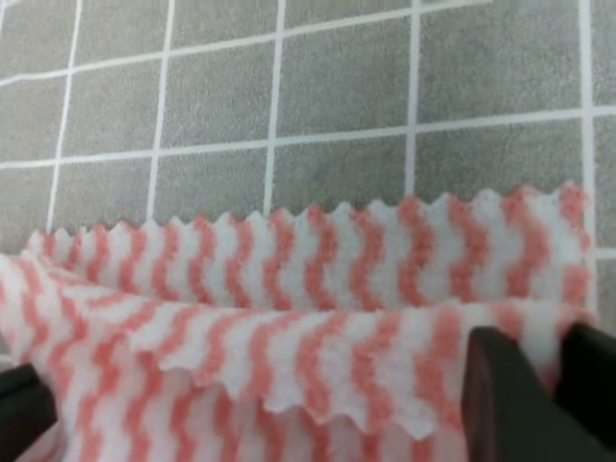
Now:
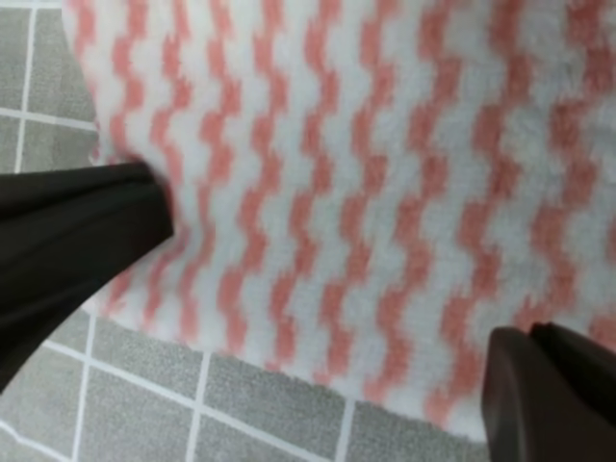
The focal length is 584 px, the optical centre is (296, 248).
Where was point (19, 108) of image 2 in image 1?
out of view
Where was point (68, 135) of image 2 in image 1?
out of view
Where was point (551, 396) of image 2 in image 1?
on the gripper
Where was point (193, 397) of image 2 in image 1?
out of view
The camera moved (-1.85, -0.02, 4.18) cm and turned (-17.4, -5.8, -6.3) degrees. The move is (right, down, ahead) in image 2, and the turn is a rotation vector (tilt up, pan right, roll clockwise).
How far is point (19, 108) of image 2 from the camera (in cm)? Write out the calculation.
Same point in image 1: out of view, so can't triangulate
Depth by eye ≈ 21.2 cm
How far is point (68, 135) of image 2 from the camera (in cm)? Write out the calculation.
Same point in image 1: out of view, so can't triangulate
Depth by eye ≈ 20.0 cm
